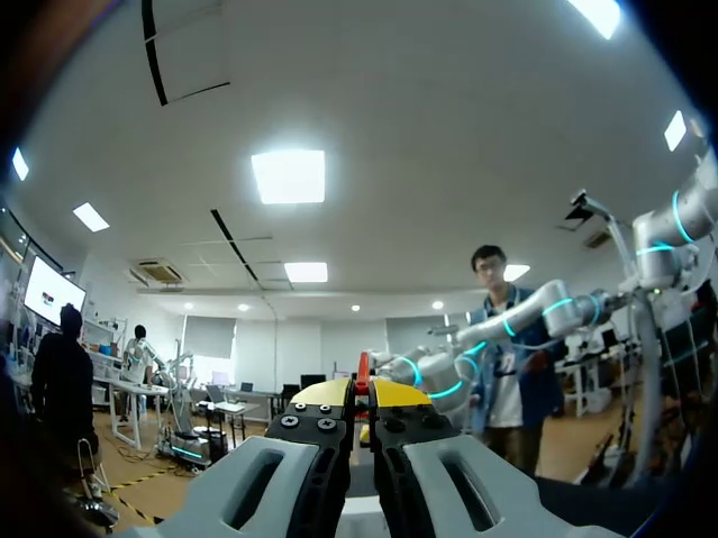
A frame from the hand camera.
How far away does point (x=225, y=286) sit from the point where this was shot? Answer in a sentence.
In camera coordinates, point (x=225, y=286) has a depth of 374cm.
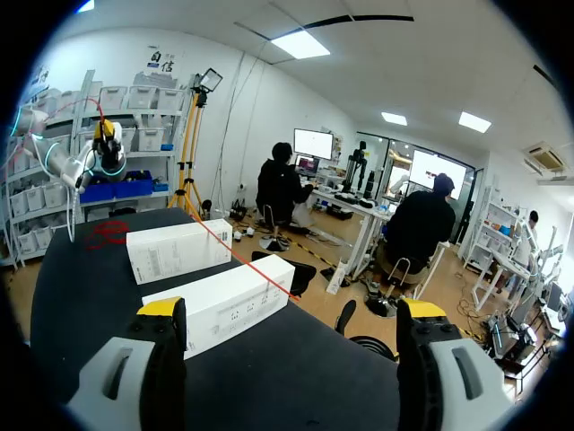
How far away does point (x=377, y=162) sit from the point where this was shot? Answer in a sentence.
In camera coordinates, point (x=377, y=162) has a depth of 530cm.
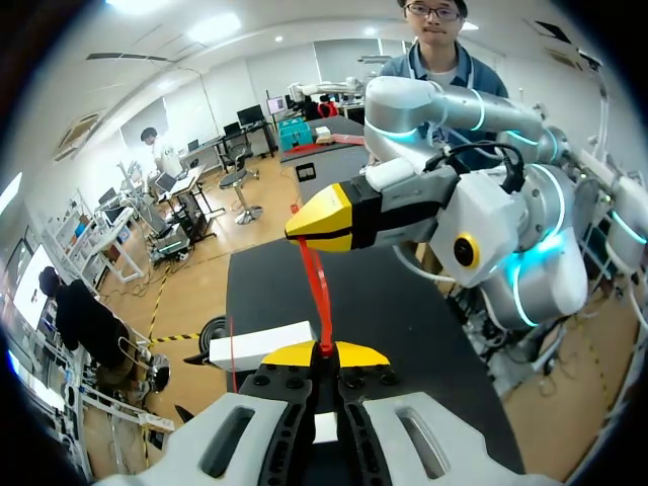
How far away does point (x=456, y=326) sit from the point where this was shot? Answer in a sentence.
In camera coordinates, point (x=456, y=326) has a depth of 50cm.
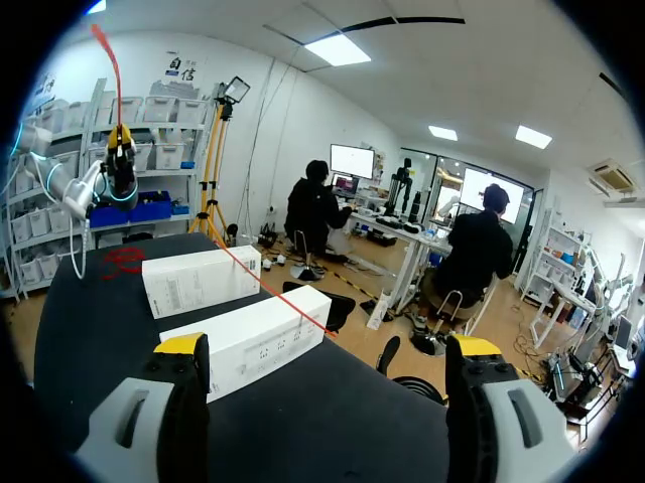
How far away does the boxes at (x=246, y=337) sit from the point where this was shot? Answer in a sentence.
In camera coordinates, the boxes at (x=246, y=337) has a depth of 24cm.
